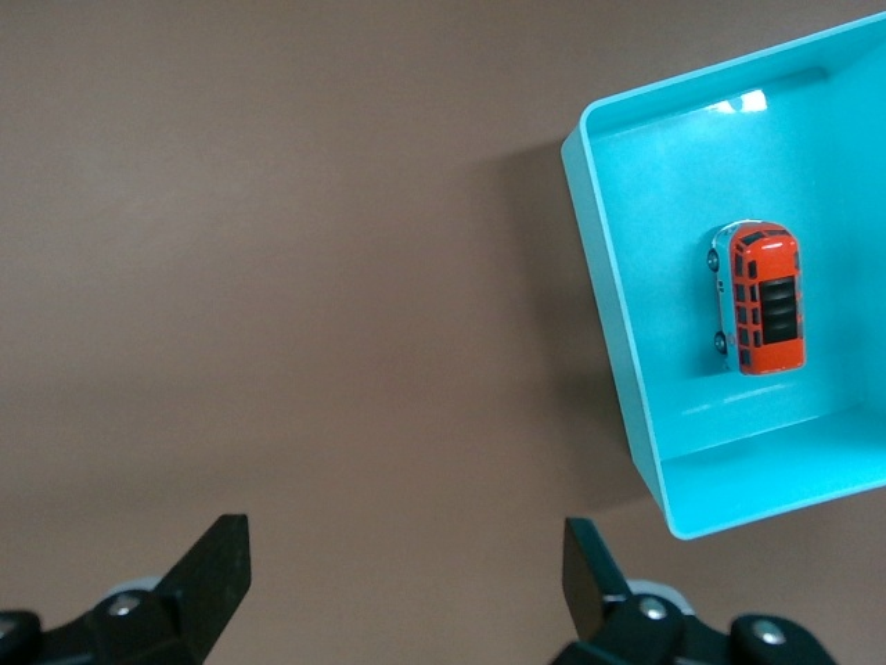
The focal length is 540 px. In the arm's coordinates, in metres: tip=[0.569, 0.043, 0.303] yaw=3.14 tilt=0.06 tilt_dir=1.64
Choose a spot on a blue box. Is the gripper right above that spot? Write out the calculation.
Blue box: pixel (770, 135)
Where the gripper would land: (428, 340)
Gap right in the picture ≈ 0.284 m
Gap up in the picture ≈ 0.167 m
Picture right, in the arm's axes = (cos(yaw), sin(yaw)) = (cos(3.14), sin(3.14)) = (-1.000, 0.002)
Picture up, in the arm's axes = (-sin(yaw), cos(yaw)) = (-0.002, -1.000)
Move = gap right × picture right + gap up × picture up = 0.284 × (-1.000, 0.002) + 0.167 × (-0.002, -1.000) = (-0.284, -0.166) m
New position = tip + move = (0.569, 0.043) + (-0.284, -0.166) = (0.285, -0.123) m
Length of the move = √((-0.284)² + (-0.166)²) = 0.329 m
Lined up (within 0.02 m)? 0.329 ≥ 0.02, so no
